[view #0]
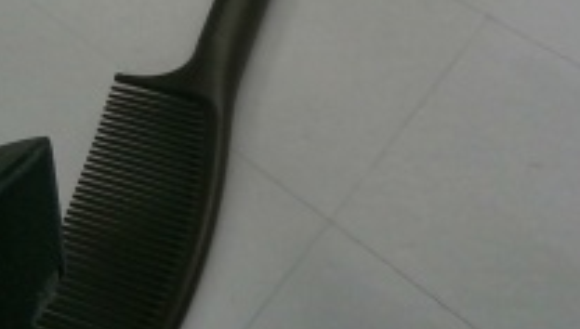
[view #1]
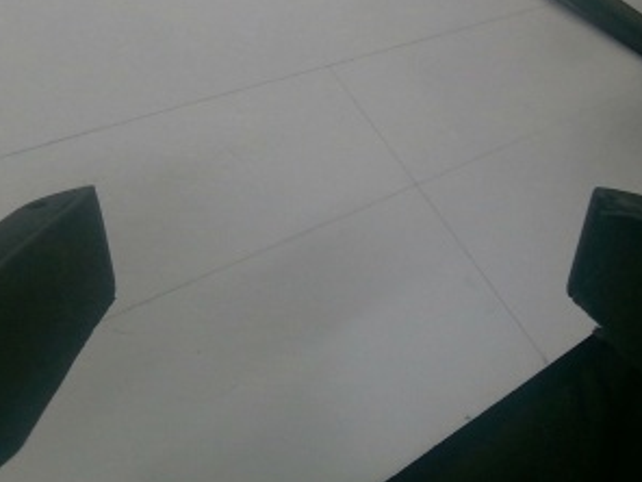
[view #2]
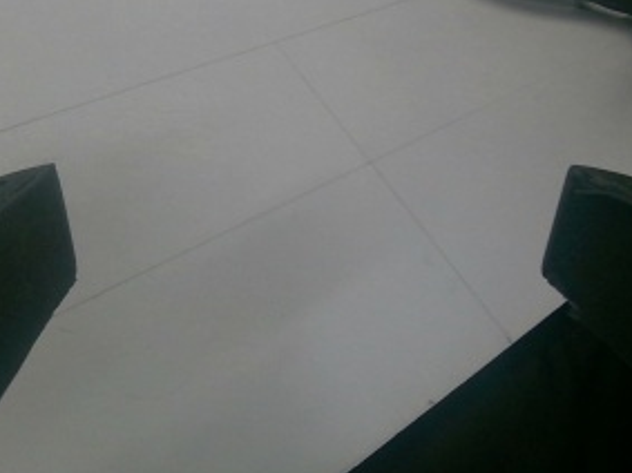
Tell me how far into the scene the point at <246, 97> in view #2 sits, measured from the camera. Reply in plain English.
The z-distance from the camera to the point at <246, 97> in view #2 is 253 millimetres.
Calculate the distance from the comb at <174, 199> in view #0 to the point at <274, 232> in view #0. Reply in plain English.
The estimated distance from the point at <274, 232> in view #0 to the comb at <174, 199> in view #0 is 34 millimetres.
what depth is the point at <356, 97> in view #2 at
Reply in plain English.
Seen from the camera, the point at <356, 97> in view #2 lies at a depth of 271 millimetres.
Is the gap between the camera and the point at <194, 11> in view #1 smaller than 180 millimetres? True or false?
False.
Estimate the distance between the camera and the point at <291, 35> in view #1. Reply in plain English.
The point at <291, 35> in view #1 has a depth from the camera of 289 millimetres.
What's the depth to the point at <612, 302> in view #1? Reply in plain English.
Seen from the camera, the point at <612, 302> in view #1 lies at a depth of 80 millimetres.
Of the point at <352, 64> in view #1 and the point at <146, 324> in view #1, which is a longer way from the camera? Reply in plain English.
Between the point at <352, 64> in view #1 and the point at <146, 324> in view #1, the more distant from the lens is the point at <352, 64> in view #1.
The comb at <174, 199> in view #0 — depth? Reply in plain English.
The range from the camera to the comb at <174, 199> in view #0 is 198 millimetres.
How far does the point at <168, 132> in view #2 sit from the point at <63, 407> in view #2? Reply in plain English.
The point at <63, 407> in view #2 and the point at <168, 132> in view #2 sit about 131 millimetres from each other.
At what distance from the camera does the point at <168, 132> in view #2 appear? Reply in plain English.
Measured from the camera, the point at <168, 132> in view #2 is 232 millimetres away.
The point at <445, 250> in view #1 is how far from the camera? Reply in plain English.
The image puts the point at <445, 250> in view #1 at a depth of 238 millimetres.
